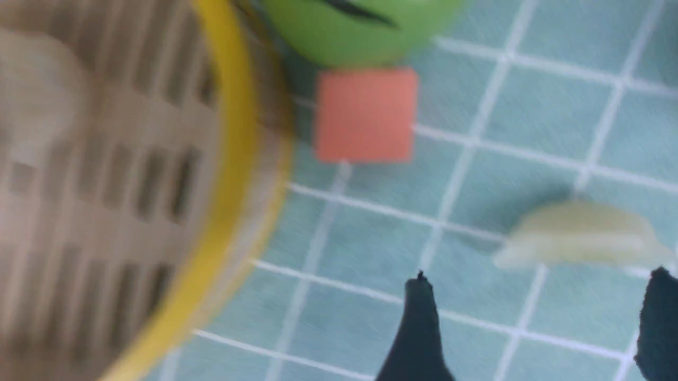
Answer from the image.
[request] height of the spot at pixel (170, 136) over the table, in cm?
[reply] 3
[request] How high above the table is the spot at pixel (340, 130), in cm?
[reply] 4
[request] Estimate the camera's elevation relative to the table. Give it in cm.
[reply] 22
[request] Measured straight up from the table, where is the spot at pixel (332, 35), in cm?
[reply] 6
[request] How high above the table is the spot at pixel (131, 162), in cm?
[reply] 3
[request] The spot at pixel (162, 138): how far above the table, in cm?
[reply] 3
